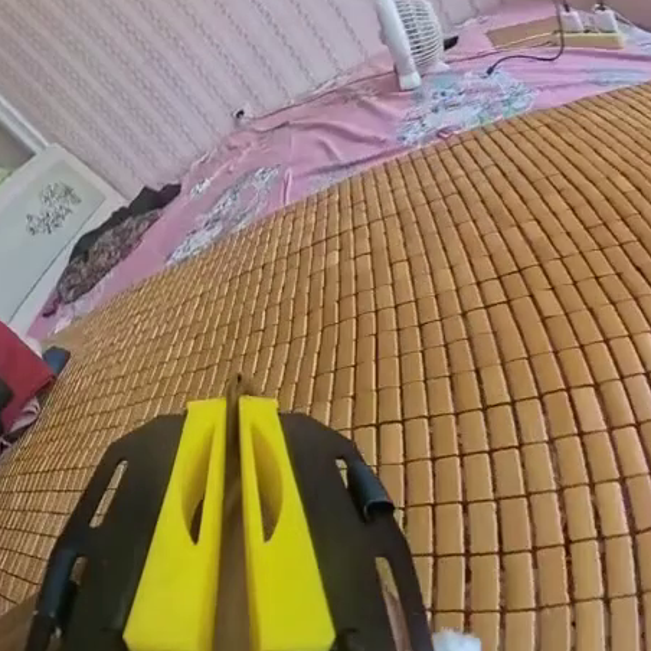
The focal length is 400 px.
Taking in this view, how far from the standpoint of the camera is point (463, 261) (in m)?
0.472

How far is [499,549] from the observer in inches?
10.08

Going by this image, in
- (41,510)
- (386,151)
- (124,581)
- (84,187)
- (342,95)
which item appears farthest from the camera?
(84,187)

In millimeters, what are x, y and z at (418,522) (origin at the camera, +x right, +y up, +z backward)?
(79, -150, -294)

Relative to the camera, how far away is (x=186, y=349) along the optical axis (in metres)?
0.621

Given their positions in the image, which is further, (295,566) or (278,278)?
(278,278)

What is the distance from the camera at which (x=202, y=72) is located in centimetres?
153.3

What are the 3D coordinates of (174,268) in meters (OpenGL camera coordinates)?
(-0.339, 0.139, -0.887)

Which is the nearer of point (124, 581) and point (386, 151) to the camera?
point (124, 581)

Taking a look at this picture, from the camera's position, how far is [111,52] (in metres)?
1.428

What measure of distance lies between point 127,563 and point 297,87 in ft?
6.094

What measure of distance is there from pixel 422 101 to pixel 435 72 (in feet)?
0.597

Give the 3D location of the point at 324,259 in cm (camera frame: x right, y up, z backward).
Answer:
(0.1, 9.8, -60.9)

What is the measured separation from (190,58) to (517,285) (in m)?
1.701

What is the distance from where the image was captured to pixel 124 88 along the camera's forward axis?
1.549 m

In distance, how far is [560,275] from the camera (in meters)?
0.395

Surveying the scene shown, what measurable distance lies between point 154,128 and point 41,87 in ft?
2.075

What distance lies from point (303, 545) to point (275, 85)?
6.094 feet

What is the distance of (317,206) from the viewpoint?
744mm

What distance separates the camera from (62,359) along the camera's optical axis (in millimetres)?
853

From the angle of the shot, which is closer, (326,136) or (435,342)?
(435,342)

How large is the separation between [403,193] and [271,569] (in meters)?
0.636

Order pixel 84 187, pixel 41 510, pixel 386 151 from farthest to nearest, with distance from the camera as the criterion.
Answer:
pixel 84 187 > pixel 386 151 > pixel 41 510
